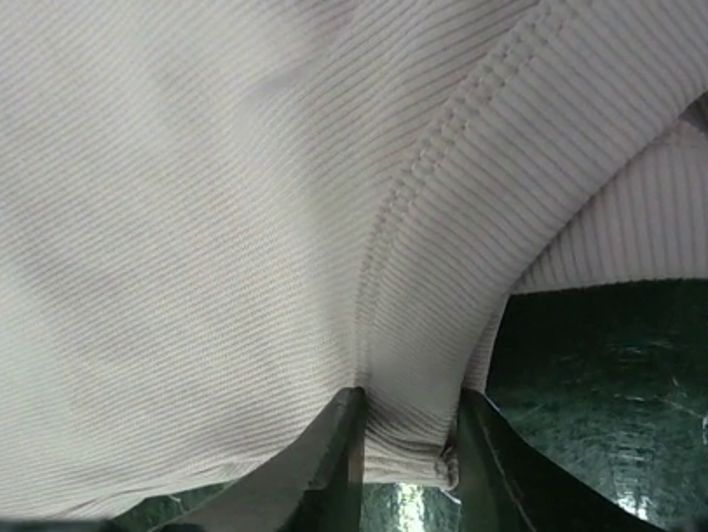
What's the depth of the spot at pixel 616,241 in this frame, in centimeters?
Approximately 11.0 centimetres

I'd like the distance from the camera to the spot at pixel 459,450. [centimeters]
Approximately 14.5 centimetres

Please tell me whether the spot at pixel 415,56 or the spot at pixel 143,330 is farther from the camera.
The spot at pixel 143,330

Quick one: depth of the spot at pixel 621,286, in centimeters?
Approximately 13.0 centimetres

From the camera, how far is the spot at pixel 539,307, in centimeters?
Approximately 13.8 centimetres

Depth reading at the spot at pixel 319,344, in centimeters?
Approximately 15.5 centimetres

